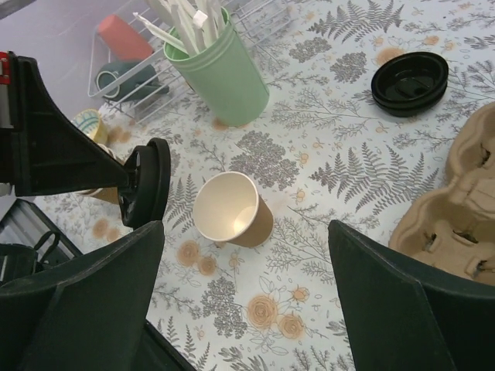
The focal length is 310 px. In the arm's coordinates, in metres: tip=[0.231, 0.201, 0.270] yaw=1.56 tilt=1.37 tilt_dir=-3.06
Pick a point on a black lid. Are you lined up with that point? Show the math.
Black lid: at (410, 84)
Where the gripper would land, going straight down: (337, 296)
Error right in the picture ≈ 0.133 m
Error up in the picture ≈ 0.257 m
Picture right, in the arm's axes = (cos(yaw), sin(yaw)) = (cos(1.56), sin(1.56)) = (0.011, 1.000)
Picture up, in the arm's axes = (-sin(yaw), cos(yaw)) = (-1.000, 0.011)
Move = error right × picture right + error up × picture up = 0.133 × (0.011, 1.000) + 0.257 × (-1.000, 0.011) = (-0.256, 0.136) m
Target = tip + move = (0.231, 0.201) + (-0.256, 0.136) = (-0.025, 0.337) m
Distance to move = √((-0.256)² + 0.136²) = 0.290 m
Lined up (within 0.02 m)? 0.290 ≥ 0.02, so no
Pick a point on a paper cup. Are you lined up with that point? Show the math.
Paper cup: at (230, 212)
Where the gripper would land, going straight down: (337, 296)
Error right in the picture ≈ -0.132 m
Error up in the picture ≈ 0.120 m
Picture right, in the arm's axes = (cos(yaw), sin(yaw)) = (cos(1.56), sin(1.56)) = (0.011, 1.000)
Picture up, in the arm's axes = (-sin(yaw), cos(yaw)) = (-1.000, 0.011)
Move = error right × picture right + error up × picture up = -0.132 × (0.011, 1.000) + 0.120 × (-1.000, 0.011) = (-0.121, -0.131) m
Target = tip + move = (0.231, 0.201) + (-0.121, -0.131) = (0.110, 0.070) m
Distance to move = √((-0.121)² + (-0.131)²) = 0.178 m
Lined up (within 0.02 m)? 0.178 ≥ 0.02, so no
